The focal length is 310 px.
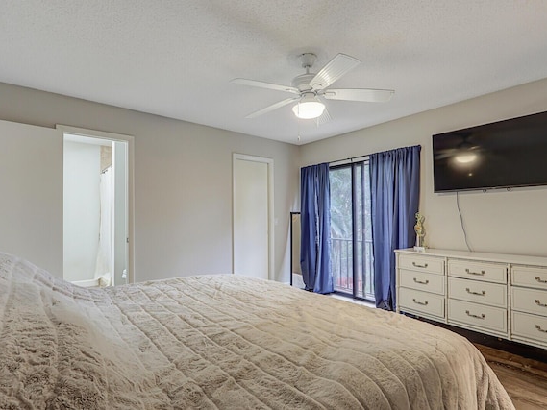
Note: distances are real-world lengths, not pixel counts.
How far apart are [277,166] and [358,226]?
65.2 inches

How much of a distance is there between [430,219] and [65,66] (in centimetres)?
406

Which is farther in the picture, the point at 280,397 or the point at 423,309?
the point at 423,309

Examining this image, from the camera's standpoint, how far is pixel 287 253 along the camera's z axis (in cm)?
540

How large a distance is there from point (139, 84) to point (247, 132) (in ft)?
6.62

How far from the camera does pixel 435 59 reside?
2.52m

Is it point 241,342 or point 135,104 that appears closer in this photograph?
point 241,342

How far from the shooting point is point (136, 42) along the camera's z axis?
86.6 inches

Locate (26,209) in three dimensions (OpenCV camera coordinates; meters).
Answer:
(-2.29, 0.04, 2.81)

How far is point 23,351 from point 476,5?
8.69ft

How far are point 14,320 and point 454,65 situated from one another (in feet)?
10.6

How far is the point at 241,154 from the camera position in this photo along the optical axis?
4.74 metres

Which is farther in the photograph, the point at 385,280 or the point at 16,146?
the point at 385,280

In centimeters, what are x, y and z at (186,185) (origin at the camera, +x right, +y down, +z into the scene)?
(-117, -26, 410)

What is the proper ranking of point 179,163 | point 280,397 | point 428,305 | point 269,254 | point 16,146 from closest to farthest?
point 280,397 → point 16,146 → point 428,305 → point 179,163 → point 269,254

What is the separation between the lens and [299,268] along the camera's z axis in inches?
211

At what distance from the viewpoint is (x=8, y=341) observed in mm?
737

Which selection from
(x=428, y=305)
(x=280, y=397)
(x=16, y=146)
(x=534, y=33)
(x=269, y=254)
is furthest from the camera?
(x=269, y=254)

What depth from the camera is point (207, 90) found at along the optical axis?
3.08 m

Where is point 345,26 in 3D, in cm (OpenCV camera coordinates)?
(48, -119, 206)

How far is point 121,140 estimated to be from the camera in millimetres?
3560

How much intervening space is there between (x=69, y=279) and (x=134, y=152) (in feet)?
9.20

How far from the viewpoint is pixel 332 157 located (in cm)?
501
